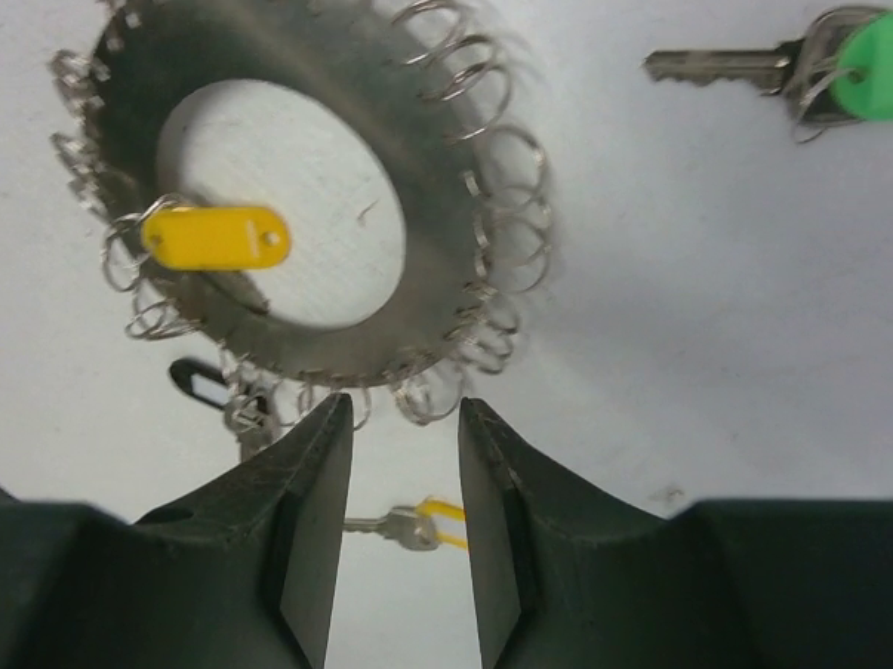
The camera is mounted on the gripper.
Q: Counting objects from the left edge of the photo, would the green key at (x=865, y=92) be counted before the yellow-tagged key at (x=187, y=237)?
A: No.
Q: A scan reads the image's pixels row by row starting from the top. Which does it reach first, the green key at (x=865, y=92) or the yellow-tagged key at (x=187, y=237)?
A: The green key.
Q: Assuming x increases rightward, does the yellow-tagged key at (x=187, y=237) have a smaller x-coordinate than the image's centre pixel?
A: Yes.
